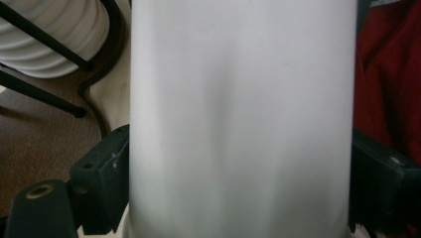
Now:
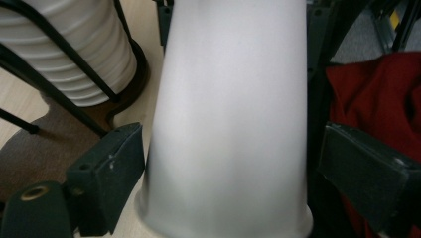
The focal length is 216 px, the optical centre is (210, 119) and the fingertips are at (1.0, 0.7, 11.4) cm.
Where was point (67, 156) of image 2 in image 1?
[37, 138]
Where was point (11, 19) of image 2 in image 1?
out of view
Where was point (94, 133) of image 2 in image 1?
[66, 111]
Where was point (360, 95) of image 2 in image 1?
[385, 48]
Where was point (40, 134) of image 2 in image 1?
[2, 114]
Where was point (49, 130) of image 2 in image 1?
[12, 109]
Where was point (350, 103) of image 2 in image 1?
[371, 58]
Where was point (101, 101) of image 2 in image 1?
[69, 71]
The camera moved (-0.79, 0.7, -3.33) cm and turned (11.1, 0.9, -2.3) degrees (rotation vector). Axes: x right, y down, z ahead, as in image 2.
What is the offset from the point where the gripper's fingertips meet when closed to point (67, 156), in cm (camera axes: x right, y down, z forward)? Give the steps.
Match in image 1: (37, 138)
Lens distortion: small
Without the rotation = (37, 138) rotated by (-11.1, -0.9, 2.3) degrees = (24, 174)
Parallax in x = 24 - 67 = -43 px
Pixels from centre = 24 - 210 = -186 px
Depth = (focal length * move right - pixels from centre * move ahead) / parallax = (216 * (-0.79) - (-186) * (-3.33)) / (-43) = (-170.64 - 619.38) / (-43) = -790.02 / (-43) = 18.4 cm
Right of the camera: about -12.4 cm
Down from the camera: about 3.2 cm
Offset = (right, down, depth) - fingertips = (-12.4, 3.2, 18.4) - (1.0, 0.7, 11.4) = (-13.4, 2.5, 7.0) cm
Between the fingers? no
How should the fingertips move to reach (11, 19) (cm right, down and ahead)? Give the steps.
Match in image 1: out of view, so can't triangulate
Depth by eye: about 11.3 cm
Right of the camera = (x - centre x) * depth / focal length = (11 - 210) * 11.3 / 216 = -10.4 cm
Down from the camera = (y - centre y) * depth / focal length = (19 - 119) * 11.3 / 216 = -5.2 cm
Offset = (right, down, depth) - fingertips = (-10.4, -5.2, 11.3) - (1.0, 0.7, 11.4) = (-11.4, -5.9, -0.1) cm
Between the fingers? no
